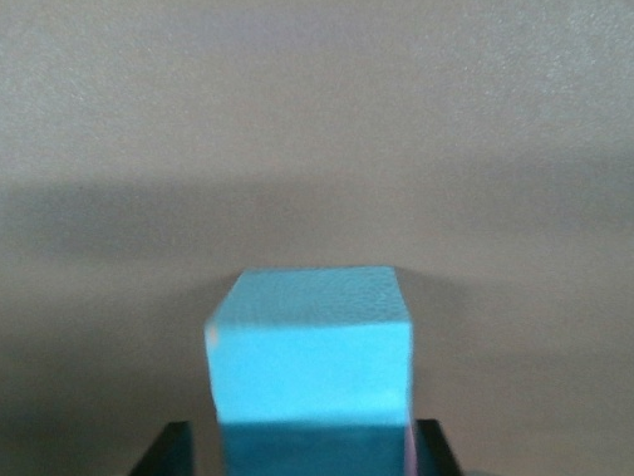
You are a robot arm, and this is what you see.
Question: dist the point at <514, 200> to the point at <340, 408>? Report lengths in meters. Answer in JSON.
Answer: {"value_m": 0.103}

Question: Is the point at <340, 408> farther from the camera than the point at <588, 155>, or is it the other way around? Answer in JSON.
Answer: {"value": "point at <588, 155>"}

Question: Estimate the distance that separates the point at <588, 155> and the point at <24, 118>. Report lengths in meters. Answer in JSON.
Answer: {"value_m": 0.211}

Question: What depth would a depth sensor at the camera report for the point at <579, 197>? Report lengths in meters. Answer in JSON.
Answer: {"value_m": 0.178}

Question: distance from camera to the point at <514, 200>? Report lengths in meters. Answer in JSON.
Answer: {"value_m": 0.180}

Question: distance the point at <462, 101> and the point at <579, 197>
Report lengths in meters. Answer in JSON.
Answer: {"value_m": 0.057}

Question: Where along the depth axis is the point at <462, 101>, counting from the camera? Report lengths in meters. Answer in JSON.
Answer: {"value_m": 0.175}

